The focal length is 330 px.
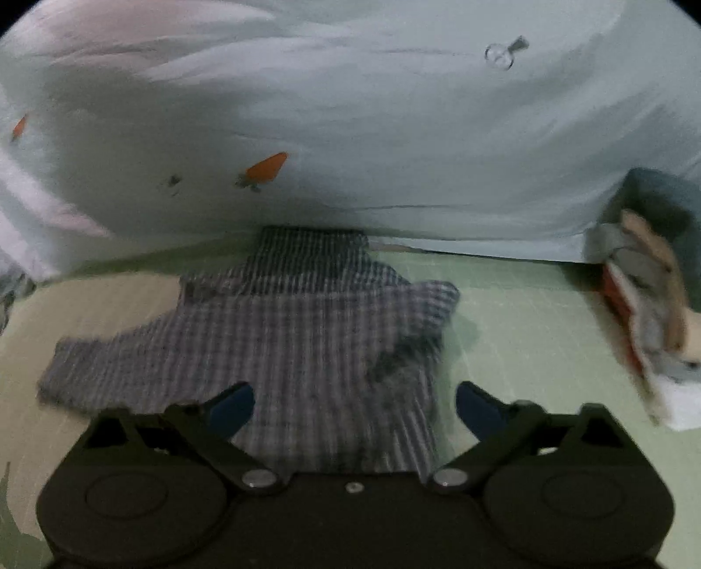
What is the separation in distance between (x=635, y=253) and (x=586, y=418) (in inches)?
15.46

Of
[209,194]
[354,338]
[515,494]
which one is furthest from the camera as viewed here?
[209,194]

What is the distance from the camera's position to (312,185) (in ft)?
1.108

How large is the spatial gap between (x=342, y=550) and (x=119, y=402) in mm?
279

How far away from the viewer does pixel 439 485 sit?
0.054 metres

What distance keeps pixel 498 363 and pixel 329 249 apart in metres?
0.250

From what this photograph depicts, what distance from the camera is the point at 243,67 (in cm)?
22.1

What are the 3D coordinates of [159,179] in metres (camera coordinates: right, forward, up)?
(-0.236, 0.312, 0.154)

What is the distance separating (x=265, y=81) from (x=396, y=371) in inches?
11.04

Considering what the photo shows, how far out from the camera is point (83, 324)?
12.46 inches

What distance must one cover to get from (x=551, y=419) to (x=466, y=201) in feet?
1.085

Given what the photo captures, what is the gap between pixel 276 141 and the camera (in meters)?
0.288

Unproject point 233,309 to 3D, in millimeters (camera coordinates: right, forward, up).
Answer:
(-120, 296, 0)

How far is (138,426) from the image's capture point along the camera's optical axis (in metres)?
0.071

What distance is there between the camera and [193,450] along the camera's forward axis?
6.5 centimetres

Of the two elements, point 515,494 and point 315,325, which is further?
point 315,325

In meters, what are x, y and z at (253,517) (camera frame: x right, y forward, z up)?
(-0.018, 0.045, -0.035)

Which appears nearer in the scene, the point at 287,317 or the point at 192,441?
the point at 192,441

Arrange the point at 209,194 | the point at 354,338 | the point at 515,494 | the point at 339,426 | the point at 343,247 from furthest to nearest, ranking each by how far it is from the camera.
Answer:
the point at 343,247 > the point at 209,194 > the point at 354,338 > the point at 339,426 > the point at 515,494

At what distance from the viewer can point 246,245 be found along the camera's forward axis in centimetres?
43.2

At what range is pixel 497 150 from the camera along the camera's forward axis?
29.6cm

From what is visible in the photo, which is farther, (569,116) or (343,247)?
(343,247)

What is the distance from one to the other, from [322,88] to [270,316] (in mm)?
218
